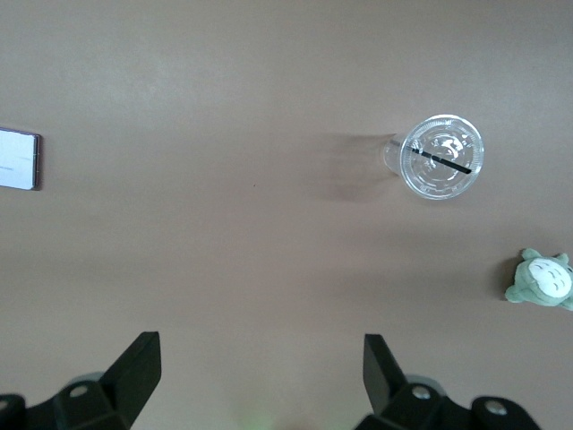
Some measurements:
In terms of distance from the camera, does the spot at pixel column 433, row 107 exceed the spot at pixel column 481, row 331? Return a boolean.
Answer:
false
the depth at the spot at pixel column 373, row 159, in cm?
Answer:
54.0 centimetres
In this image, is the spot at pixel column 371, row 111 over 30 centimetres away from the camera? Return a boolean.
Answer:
true
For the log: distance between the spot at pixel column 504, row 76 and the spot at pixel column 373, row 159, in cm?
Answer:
22.9 centimetres
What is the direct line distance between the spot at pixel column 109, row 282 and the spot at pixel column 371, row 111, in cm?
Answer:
50.7 centimetres
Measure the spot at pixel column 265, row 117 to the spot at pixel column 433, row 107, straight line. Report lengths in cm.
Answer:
25.7 centimetres
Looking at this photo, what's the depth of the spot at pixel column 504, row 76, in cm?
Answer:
51.7 centimetres
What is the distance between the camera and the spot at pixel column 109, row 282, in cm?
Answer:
57.7 centimetres
